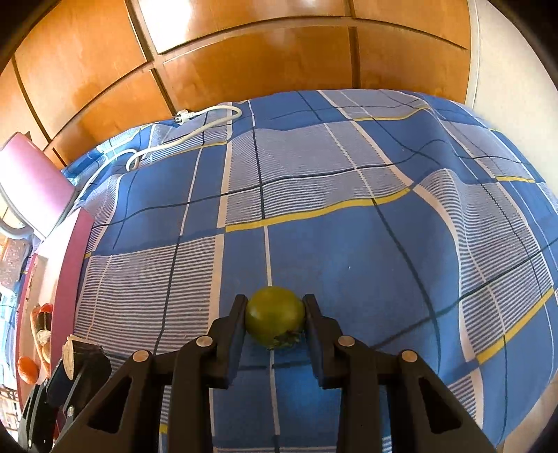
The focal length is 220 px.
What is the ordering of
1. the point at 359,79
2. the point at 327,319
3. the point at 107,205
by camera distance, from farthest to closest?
the point at 359,79 > the point at 107,205 > the point at 327,319

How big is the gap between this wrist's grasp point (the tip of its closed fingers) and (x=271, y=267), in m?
0.027

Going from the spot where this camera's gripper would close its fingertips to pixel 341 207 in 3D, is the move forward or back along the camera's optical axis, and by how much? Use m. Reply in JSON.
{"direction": "forward", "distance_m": 0.038}

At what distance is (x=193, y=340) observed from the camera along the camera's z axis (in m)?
0.077

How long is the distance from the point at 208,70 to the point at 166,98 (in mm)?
106

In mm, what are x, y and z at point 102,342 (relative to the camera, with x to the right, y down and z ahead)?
(-150, 87, 127)

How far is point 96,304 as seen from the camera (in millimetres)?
149

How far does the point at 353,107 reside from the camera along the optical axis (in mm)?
273

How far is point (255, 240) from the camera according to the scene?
0.164 m

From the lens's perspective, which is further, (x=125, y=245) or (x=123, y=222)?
(x=123, y=222)

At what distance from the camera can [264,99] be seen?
327 mm

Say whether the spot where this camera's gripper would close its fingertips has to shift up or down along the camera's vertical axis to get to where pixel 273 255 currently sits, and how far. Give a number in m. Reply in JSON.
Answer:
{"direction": "up", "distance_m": 0.027}

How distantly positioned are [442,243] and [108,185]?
420 mm

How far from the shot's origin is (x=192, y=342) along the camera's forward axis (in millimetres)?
76

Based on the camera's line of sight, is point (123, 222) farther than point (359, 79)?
No

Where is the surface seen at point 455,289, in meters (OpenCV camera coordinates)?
(0.104, 0.027, 0.089)

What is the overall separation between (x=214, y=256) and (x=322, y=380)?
12.2cm

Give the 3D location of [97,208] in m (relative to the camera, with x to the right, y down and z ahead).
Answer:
(-0.276, -0.053, 0.247)

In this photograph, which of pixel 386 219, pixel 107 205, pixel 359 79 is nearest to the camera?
pixel 386 219

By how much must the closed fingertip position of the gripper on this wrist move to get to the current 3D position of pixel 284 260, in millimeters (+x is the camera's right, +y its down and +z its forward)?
(6, -25, 20)

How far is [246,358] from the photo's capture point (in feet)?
0.359

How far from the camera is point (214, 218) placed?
186mm

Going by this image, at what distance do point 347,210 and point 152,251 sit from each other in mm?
177

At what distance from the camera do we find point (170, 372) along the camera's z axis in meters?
0.065

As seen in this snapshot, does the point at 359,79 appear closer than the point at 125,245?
No

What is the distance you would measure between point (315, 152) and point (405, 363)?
21.3 centimetres

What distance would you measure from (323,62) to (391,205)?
359 mm
